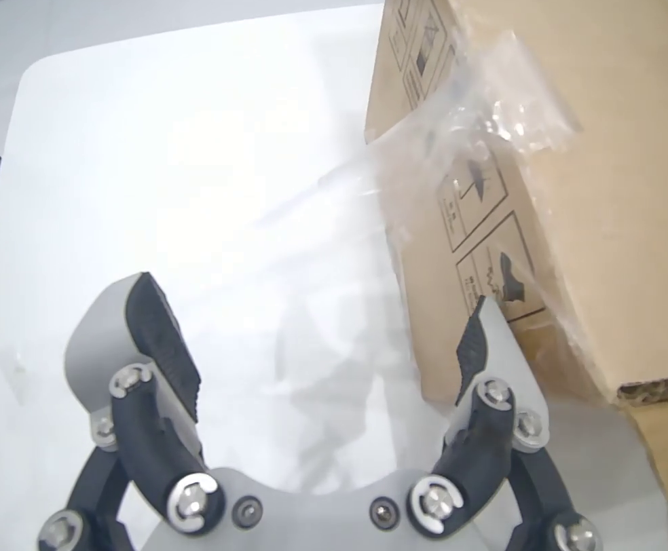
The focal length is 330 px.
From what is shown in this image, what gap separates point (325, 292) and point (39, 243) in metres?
0.250

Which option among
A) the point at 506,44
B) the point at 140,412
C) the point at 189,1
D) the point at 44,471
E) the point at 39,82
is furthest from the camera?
the point at 189,1

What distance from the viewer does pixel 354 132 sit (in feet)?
1.004

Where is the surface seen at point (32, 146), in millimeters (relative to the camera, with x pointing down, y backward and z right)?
(-128, -290, -296)

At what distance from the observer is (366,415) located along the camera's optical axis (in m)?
0.224

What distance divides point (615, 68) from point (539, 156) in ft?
0.203

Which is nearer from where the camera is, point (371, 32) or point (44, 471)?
point (44, 471)

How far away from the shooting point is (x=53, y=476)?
0.649 feet

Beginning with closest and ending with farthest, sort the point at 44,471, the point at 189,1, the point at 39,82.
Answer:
the point at 44,471 → the point at 39,82 → the point at 189,1

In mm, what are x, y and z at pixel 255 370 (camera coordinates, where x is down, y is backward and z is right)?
(69, -231, -57)

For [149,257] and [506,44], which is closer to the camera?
[506,44]

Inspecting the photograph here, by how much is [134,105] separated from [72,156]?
0.078 metres

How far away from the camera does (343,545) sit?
0.051 m

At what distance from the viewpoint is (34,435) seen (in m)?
0.206

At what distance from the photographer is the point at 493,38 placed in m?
0.121

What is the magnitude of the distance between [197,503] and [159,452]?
0.045 ft

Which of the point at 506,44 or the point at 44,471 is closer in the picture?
the point at 506,44

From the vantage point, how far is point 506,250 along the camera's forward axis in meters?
0.114

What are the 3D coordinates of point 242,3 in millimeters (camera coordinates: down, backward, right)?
(-1171, -1352, -391)

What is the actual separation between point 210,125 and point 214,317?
0.614ft

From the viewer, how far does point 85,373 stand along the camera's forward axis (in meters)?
0.072

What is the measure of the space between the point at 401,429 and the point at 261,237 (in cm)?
18.0

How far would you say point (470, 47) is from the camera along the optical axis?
119mm
